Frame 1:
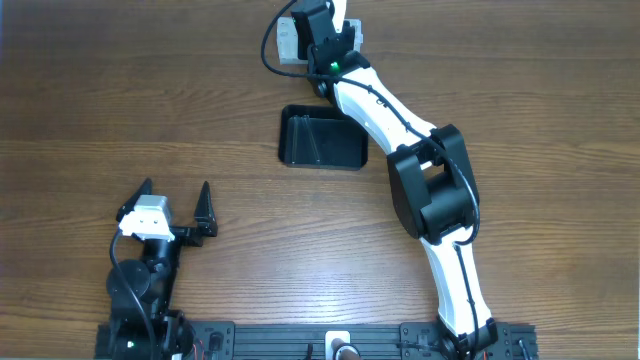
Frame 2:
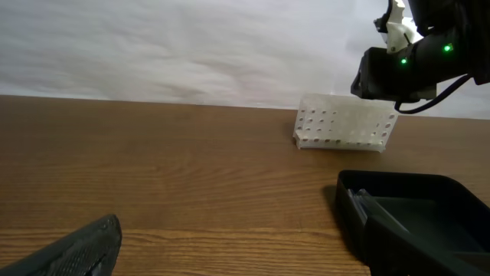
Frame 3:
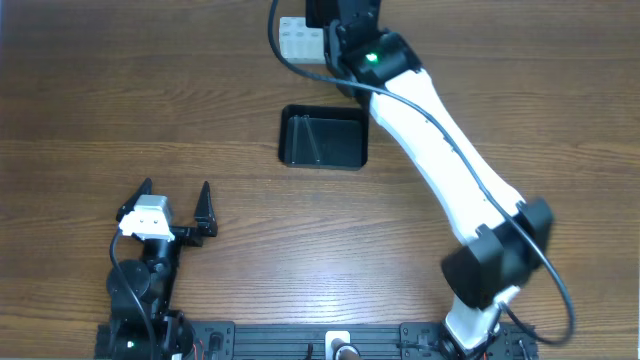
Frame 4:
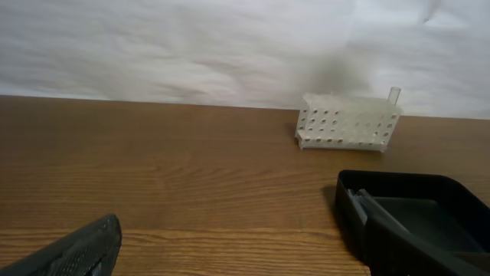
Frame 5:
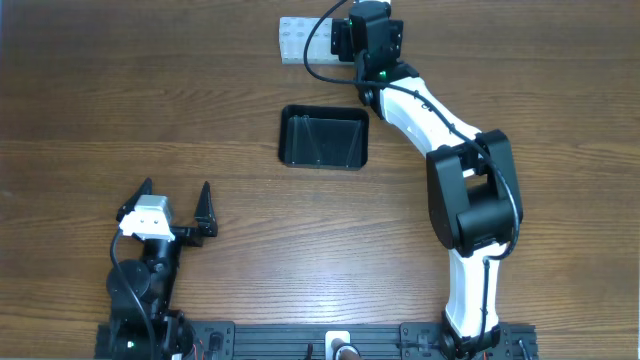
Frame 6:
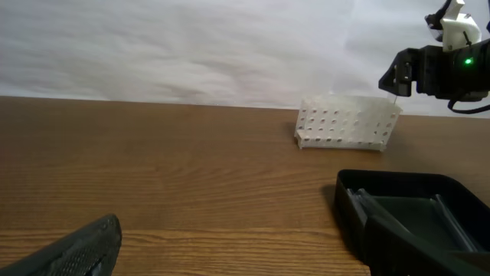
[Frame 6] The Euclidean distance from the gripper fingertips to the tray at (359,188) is 13 inches.
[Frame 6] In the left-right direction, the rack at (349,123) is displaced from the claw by 7 inches to the right.
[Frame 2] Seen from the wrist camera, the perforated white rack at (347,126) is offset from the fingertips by 7 inches to the right.
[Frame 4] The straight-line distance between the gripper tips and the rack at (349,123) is 17 inches.
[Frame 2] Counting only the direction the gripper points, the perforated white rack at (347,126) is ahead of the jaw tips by 15 inches.
